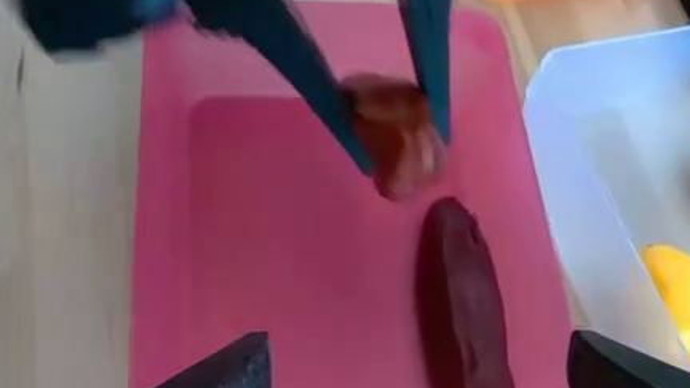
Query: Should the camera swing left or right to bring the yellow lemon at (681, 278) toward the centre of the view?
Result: Right
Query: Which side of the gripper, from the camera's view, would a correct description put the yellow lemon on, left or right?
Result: Right
